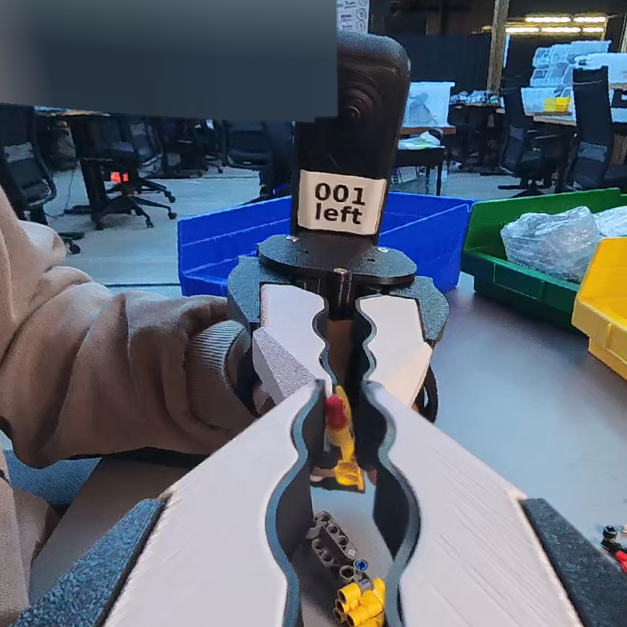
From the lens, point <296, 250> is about 269 millimetres away.
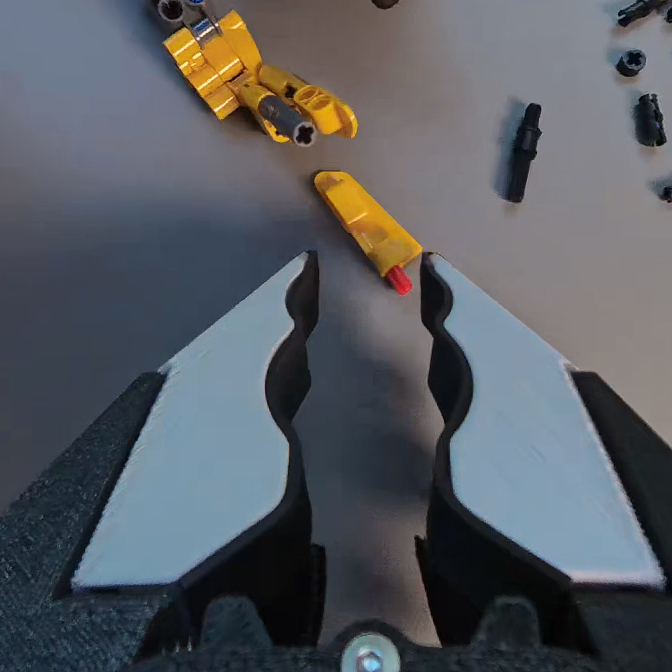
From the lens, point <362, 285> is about 162 millimetres away.
